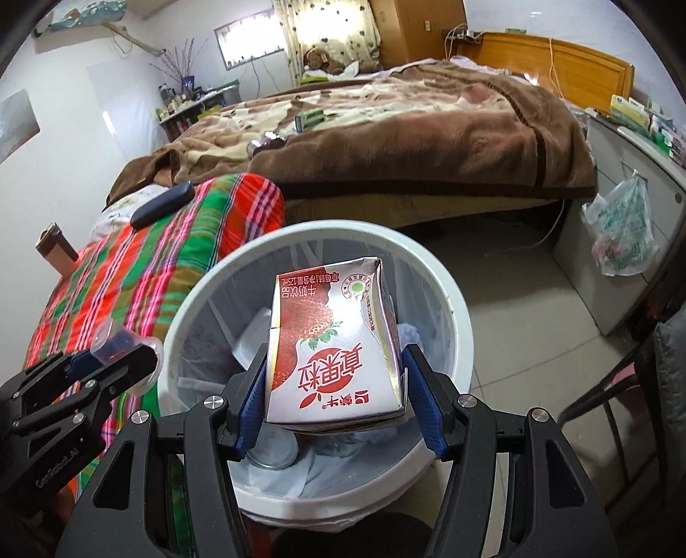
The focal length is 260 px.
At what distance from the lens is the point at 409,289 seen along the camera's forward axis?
8.47 inches

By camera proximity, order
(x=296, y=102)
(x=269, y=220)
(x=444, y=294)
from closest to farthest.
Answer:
(x=444, y=294) → (x=269, y=220) → (x=296, y=102)

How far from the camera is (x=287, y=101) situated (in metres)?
1.02

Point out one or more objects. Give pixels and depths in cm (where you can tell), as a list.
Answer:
- red-and-white strawberry milk carton (332, 344): 9.9 cm
- cup (114, 341): 12.1 cm
- hanging plastic bag (622, 232)

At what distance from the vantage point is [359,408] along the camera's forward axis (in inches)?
3.20

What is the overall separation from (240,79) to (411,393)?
2.87 metres

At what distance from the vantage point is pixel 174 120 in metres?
1.77

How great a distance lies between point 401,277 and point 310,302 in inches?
4.93

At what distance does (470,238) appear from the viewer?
2.854 feet

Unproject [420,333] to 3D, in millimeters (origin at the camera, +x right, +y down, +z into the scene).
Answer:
(70, 40, 210)

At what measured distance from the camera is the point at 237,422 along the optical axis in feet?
0.23

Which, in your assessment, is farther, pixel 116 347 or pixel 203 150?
pixel 203 150

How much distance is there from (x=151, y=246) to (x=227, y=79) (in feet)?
8.52

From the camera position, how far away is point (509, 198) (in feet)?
1.81

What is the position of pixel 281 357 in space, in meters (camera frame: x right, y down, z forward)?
(-0.022, 0.028, 0.099)

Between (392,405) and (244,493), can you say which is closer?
(392,405)

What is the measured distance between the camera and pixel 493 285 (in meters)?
0.73

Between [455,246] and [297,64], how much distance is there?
222.0cm
